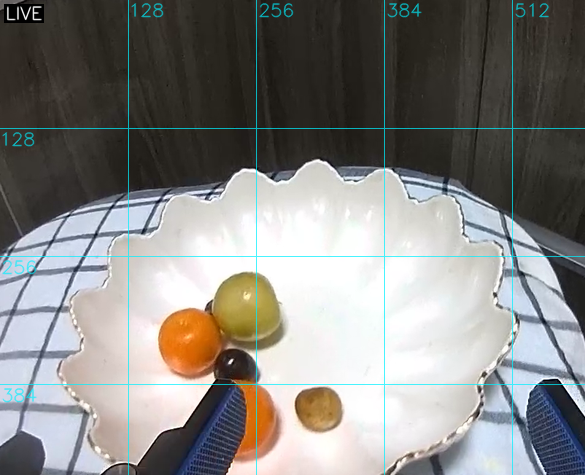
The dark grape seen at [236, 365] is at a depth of 27.3 centimeters.
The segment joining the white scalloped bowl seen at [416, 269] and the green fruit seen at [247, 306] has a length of 12.7 centimeters.
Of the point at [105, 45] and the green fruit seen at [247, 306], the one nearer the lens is the green fruit seen at [247, 306].
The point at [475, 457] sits 21.9 centimeters from the camera.
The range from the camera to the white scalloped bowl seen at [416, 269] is 32.2 centimeters.
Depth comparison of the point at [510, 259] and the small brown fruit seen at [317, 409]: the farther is the point at [510, 259].
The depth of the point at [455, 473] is 21.5 centimeters.
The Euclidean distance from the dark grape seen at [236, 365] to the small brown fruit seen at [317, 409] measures 6.1 centimeters.
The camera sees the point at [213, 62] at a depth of 64.5 centimeters.
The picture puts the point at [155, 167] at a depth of 65.7 centimeters.
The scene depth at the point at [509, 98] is 41.0 centimeters.
